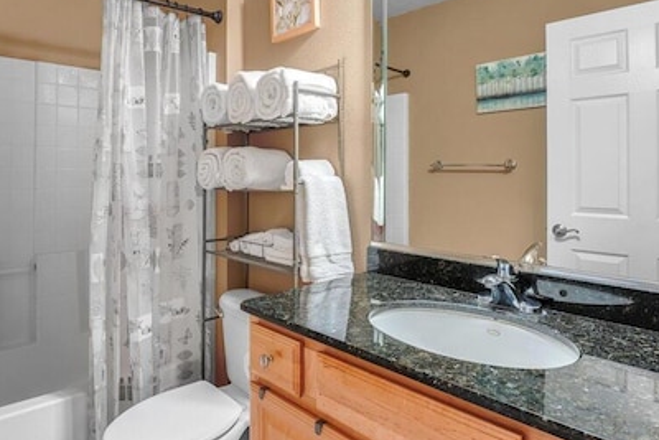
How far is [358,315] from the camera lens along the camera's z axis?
1.10 metres

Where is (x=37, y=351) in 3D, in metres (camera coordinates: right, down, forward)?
(-1.51, 0.68, 2.17)

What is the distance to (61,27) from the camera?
83.0 inches

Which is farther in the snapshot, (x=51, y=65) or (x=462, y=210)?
(x=51, y=65)

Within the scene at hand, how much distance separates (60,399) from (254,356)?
1.02 meters

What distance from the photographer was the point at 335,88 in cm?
160

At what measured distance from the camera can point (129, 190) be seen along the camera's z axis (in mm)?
1699

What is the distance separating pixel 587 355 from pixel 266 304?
2.20 ft

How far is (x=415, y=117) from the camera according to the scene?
4.73ft

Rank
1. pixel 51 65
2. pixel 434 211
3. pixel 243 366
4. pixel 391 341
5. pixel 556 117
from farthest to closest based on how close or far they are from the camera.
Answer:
pixel 51 65, pixel 243 366, pixel 434 211, pixel 556 117, pixel 391 341

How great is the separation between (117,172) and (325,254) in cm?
89

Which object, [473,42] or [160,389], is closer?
[473,42]

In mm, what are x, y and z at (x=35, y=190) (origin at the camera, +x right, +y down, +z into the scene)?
(-1550, -151, 2126)

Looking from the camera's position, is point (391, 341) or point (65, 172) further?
point (65, 172)

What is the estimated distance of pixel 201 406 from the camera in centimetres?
157

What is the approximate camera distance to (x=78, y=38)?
218 centimetres

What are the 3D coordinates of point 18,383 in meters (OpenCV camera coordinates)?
(-1.56, 0.82, 2.11)

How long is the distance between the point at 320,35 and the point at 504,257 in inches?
39.7

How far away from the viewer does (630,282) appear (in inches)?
44.0

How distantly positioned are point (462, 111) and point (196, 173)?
1.07 meters

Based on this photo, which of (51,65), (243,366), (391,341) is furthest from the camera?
(51,65)

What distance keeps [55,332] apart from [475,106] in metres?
2.28

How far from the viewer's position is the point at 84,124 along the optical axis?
2.27 meters
